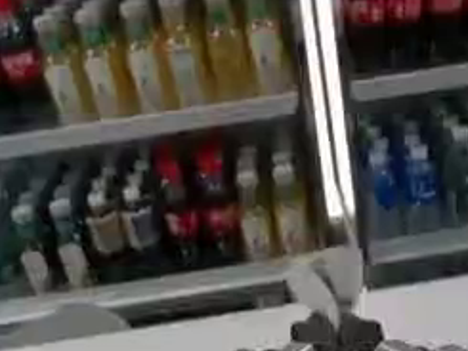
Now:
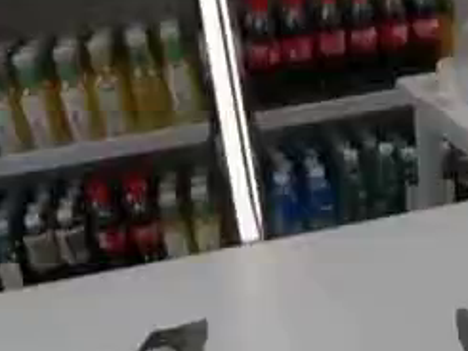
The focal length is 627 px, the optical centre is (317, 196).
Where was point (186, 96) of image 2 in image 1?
[271, 60]
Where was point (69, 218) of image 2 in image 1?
[136, 197]
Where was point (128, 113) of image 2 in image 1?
[204, 80]
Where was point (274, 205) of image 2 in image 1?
[367, 189]
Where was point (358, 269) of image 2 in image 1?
out of view
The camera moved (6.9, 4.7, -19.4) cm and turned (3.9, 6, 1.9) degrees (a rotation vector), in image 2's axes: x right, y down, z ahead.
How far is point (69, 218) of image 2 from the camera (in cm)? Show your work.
In image 1: (136, 197)
Lens distortion: small
With the camera's turn undone = (136, 197) rotated by (-3.9, -6, -1.9) degrees = (63, 248)
Disparity in y = 248 - 218 = 30 px
Pixels from centre = 248 - 196 = 52 px
Depth = (focal length * move down - pixels from centre * move ahead) / disparity = (627 * 4.7 - 52 * (-19.4)) / 30 = (2946.9 - (-1008.8)) / 30 = 3955.7 / 30 = 131.9 cm
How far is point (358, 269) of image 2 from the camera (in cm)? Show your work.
In image 1: out of view, so can't triangulate
Depth by eye ≈ 56.5 cm
